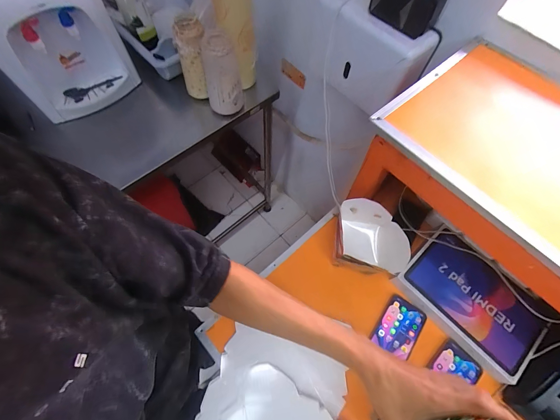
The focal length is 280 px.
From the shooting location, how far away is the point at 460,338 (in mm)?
542

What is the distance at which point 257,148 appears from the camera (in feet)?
5.443

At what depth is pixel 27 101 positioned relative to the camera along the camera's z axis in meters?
0.741

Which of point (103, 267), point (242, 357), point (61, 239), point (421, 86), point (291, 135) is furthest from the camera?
point (291, 135)

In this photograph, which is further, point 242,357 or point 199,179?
point 199,179

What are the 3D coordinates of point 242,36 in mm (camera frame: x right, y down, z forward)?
(-93, -433, 690)

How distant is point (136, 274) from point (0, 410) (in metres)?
0.126

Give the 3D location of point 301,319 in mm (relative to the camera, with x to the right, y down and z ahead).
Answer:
(27, 136, 343)

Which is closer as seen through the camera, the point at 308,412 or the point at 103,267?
the point at 103,267

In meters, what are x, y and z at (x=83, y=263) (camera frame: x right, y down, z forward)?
(-0.164, 0.045, 0.231)

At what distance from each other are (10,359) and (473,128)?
72.9 centimetres

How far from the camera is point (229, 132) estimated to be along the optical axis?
5.297ft

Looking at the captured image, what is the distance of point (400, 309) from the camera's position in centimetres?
58.5

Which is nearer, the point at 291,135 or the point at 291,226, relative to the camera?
the point at 291,135

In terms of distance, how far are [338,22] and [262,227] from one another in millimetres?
1201

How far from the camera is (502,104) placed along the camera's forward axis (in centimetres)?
50.9

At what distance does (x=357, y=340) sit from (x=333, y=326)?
33mm

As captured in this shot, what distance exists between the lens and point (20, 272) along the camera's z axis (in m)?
0.188

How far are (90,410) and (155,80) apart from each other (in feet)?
2.922

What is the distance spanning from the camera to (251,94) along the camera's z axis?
91.8 centimetres

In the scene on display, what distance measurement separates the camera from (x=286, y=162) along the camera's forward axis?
1.491 meters

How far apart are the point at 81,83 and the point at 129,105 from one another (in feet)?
0.407

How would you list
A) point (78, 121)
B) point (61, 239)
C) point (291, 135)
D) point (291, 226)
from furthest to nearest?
1. point (291, 226)
2. point (291, 135)
3. point (78, 121)
4. point (61, 239)
